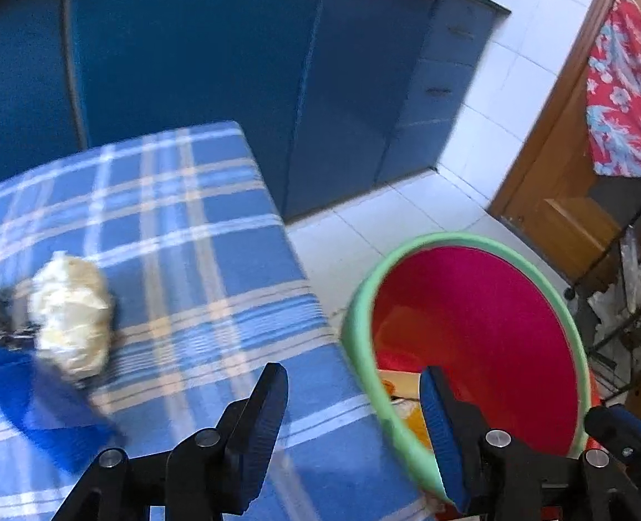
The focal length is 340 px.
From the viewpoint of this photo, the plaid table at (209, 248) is 233 millimeters away.
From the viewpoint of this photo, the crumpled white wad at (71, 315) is 137 millimeters away.
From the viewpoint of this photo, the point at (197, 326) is 192 millimeters away.
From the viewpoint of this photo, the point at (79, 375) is 138 millimeters away.
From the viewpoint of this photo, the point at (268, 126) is 719 millimeters away.
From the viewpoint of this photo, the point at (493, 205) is 1238 millimeters away.
